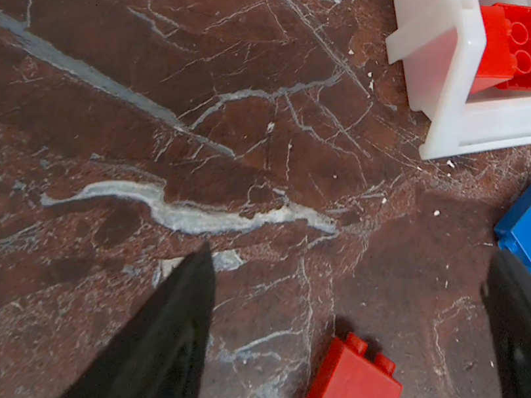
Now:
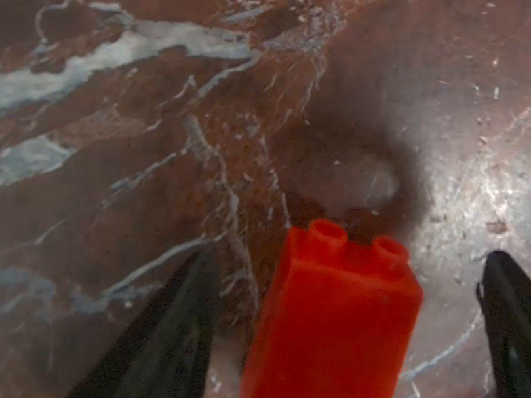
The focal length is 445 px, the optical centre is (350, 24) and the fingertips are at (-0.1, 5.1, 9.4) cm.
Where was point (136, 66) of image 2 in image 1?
[284, 224]
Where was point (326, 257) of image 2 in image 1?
[357, 353]
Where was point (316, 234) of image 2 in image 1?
[351, 339]
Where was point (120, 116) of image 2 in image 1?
[270, 248]
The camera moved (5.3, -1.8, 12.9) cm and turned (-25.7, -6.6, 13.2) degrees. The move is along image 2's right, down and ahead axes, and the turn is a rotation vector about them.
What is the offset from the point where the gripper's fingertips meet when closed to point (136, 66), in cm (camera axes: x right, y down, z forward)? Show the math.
In image 1: (284, 224)
Lens distortion: small
Corrected for the turn = (284, 224) rotated by (25.7, 6.6, -13.2) degrees = (361, 16)
Disparity in x = 361 - 136 = 225 px
Pixels from centre = 361 - 350 = 11 px
Depth = (focal length * move right - pixels from centre * move ahead) / disparity = (445 * 5.3 - 11 * 12.9) / 225 = (2358.5 - 141.9) / 225 = 2216.6 / 225 = 9.9 cm
Right of the camera = (x - centre x) * depth / focal length = (136 - 350) * 9.9 / 445 = -4.8 cm
Down from the camera = (y - centre y) * depth / focal length = (66 - 24) * 9.9 / 445 = 0.9 cm
From the fingertips = (right, down, depth) - fingertips = (-4.8, 0.9, 9.9) - (-0.1, 5.1, 9.4) = (-4.7, -4.2, 0.5) cm
Between the fingers? no
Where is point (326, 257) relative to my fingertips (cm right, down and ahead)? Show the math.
In image 1: (357, 353)
Lens distortion: small, but non-square pixels can throw off triangulation
Depth by eye ≈ 9.9 cm
Right of the camera ≈ -0.5 cm
Down from the camera ≈ 4.9 cm
From the fingertips = (right, down, depth) - fingertips = (-0.5, 4.9, 9.9) - (-0.1, 5.1, 9.4) = (-0.4, -0.2, 0.5) cm
Between the fingers? maybe
